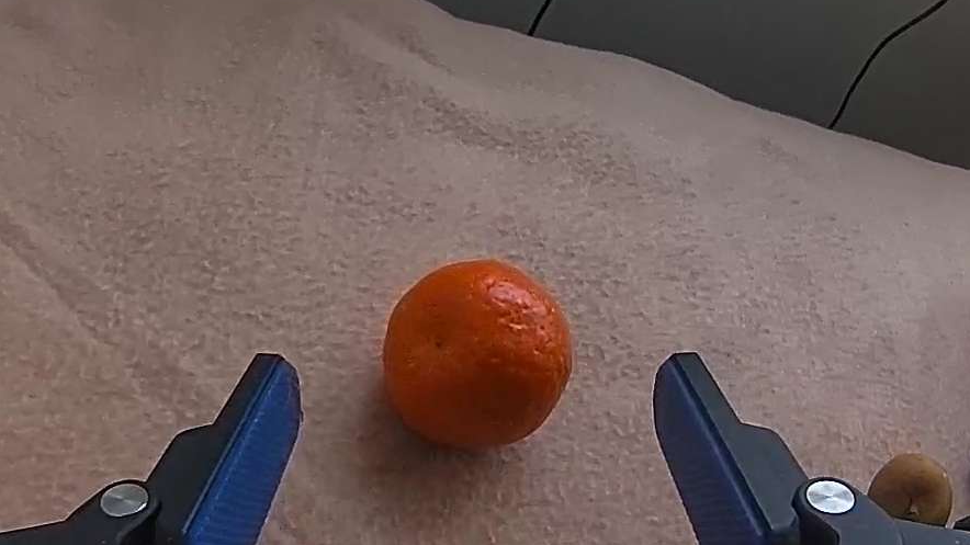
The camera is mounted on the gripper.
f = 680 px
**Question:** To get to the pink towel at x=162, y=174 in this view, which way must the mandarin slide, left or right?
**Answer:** left

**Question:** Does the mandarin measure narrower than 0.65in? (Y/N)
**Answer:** N

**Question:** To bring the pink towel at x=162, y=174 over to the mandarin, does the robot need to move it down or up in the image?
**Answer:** down

